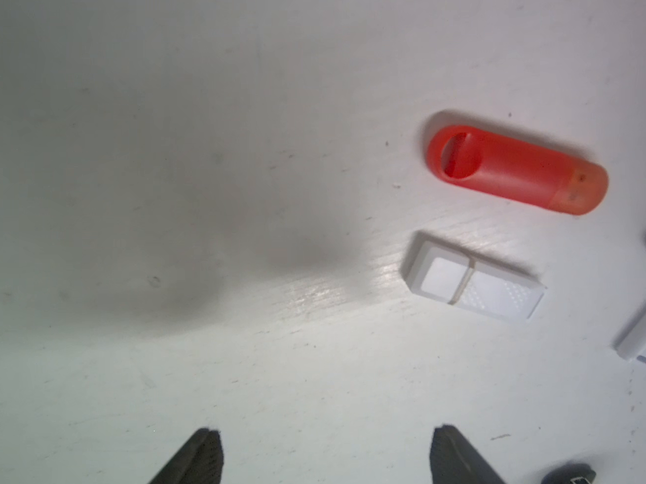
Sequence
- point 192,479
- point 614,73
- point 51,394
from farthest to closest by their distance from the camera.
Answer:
point 51,394
point 614,73
point 192,479

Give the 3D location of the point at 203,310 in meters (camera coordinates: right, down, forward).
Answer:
(-0.043, 0.023, 0.121)

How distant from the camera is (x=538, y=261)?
12.5 centimetres

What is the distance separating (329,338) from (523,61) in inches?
4.24

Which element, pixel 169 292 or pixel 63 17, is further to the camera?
pixel 169 292

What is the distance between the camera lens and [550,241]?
0.402 ft

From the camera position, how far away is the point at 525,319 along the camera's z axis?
126 millimetres

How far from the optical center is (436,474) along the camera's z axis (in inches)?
3.53

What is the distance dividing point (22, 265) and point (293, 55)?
106 millimetres

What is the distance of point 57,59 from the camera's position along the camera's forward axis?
91 millimetres

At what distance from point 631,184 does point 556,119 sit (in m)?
0.04

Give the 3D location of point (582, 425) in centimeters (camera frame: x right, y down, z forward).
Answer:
(13.3, 8.8, 16.2)

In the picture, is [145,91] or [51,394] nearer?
[145,91]

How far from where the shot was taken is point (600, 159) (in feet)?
0.37

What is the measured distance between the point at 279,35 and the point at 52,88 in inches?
2.48

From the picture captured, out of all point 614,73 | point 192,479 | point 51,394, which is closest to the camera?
point 192,479

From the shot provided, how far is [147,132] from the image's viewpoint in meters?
0.10

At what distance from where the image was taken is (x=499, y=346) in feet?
0.45

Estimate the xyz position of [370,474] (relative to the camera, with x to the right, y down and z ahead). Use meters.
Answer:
(0.024, 0.108, 0.160)

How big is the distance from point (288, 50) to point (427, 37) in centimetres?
3.9

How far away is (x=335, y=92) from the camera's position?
0.323ft

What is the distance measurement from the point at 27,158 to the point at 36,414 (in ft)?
0.31
